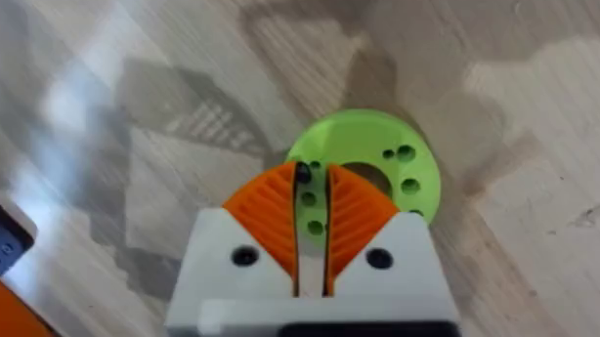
(1) Distance of the disc at (377, 153) relative to the point at (412, 244)? Measure in inches. Format: JSON
Solution: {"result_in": 3.4}
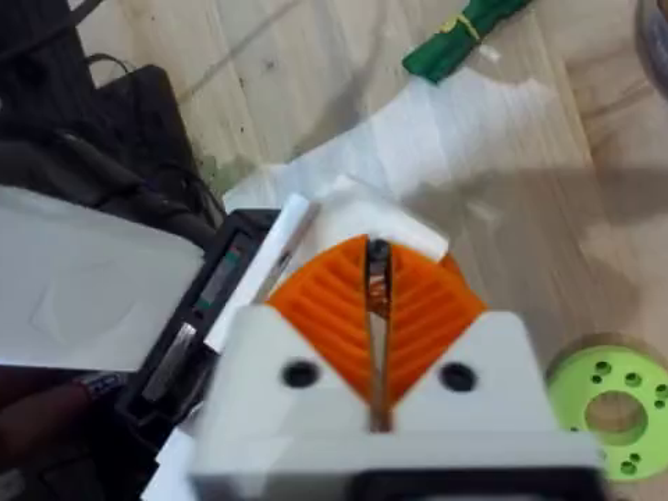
(2) Distance of the green vegetable at (464, 35) relative to the point at (356, 354)? Measure in inches. Format: JSON
Solution: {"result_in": 11.2}
